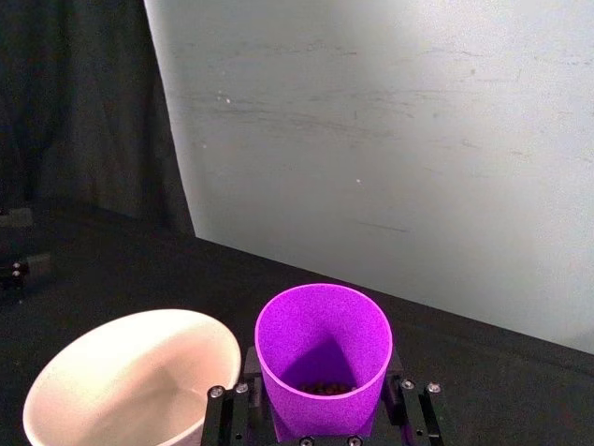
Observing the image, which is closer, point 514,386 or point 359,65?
point 514,386

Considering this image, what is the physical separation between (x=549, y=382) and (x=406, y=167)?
43.4 cm

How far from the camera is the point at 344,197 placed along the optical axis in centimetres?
77.2

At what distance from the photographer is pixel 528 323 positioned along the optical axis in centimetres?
68.2

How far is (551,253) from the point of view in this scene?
0.617 metres

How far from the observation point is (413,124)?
0.650m

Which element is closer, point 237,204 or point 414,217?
point 414,217

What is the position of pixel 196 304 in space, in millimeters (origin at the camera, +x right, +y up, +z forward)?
(-120, -97, 442)

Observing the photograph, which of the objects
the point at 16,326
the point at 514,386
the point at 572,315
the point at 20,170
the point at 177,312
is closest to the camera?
the point at 177,312

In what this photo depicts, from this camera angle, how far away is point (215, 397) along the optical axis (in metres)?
0.132

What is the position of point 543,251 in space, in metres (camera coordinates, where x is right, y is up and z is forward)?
(0.418, -0.049, 0.622)

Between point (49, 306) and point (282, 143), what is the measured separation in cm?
52.4

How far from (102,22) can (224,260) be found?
591 millimetres

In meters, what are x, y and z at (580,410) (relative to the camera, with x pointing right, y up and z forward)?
(0.236, -0.156, 0.305)

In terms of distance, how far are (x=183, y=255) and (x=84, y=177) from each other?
45.7cm

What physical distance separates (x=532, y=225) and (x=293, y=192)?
46.5 centimetres

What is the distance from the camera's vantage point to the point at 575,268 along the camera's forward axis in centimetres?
60.7

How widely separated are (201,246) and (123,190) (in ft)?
1.404

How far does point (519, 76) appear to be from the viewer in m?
0.550

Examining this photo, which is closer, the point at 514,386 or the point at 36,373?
the point at 514,386

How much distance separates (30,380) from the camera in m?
0.343

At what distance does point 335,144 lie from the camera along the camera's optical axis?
73.9cm

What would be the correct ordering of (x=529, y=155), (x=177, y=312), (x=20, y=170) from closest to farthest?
(x=177, y=312) < (x=529, y=155) < (x=20, y=170)
